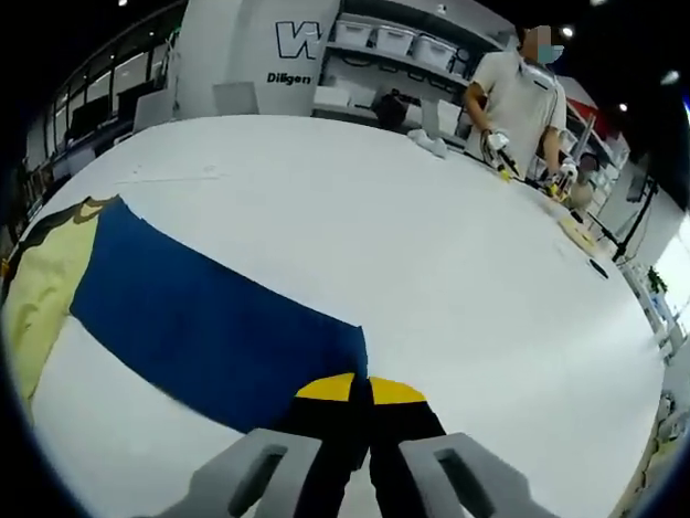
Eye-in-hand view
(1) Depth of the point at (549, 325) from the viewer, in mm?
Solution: about 195 millimetres
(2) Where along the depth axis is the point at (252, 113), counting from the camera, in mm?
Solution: about 1592 millimetres
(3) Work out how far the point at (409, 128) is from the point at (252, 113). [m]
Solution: about 1.322 metres
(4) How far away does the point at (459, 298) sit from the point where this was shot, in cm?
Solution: about 20.4 centimetres
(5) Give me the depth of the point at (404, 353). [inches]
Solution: about 6.0 inches
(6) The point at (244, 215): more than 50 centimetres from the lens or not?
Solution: no
